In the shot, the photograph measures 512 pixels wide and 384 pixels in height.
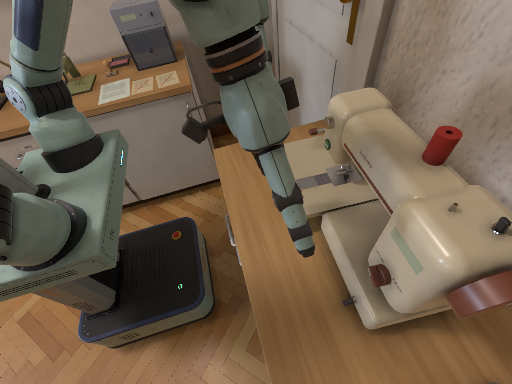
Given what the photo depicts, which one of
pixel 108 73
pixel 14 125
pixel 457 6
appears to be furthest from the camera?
pixel 108 73

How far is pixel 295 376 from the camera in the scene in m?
0.415

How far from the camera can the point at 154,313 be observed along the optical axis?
1.009m

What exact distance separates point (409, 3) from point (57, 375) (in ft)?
6.486

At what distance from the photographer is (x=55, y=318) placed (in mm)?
1303

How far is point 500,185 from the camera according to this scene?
0.544 meters

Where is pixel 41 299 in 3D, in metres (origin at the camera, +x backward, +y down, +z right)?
(-1.380, 0.617, -1.232)

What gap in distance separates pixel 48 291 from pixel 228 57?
0.996 m

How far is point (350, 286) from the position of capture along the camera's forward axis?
460 millimetres

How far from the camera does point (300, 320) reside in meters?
0.468

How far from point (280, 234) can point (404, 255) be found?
307 millimetres

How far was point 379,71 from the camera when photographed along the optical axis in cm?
80.9

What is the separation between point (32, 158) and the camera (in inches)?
31.71

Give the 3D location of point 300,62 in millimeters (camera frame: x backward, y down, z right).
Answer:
(-1317, -710, 244)

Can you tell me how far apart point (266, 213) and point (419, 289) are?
1.246 ft

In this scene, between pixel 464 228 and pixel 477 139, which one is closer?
pixel 464 228

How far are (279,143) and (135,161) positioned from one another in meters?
1.354

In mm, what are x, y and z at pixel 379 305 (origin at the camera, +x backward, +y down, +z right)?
(-406, 192, 209)

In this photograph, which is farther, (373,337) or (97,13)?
(97,13)

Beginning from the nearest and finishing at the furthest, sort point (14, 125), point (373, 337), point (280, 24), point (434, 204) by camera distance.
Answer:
point (434, 204)
point (373, 337)
point (14, 125)
point (280, 24)

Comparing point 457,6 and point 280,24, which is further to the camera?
point 280,24

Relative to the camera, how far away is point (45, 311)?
4.374 feet

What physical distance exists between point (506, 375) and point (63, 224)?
0.874 meters
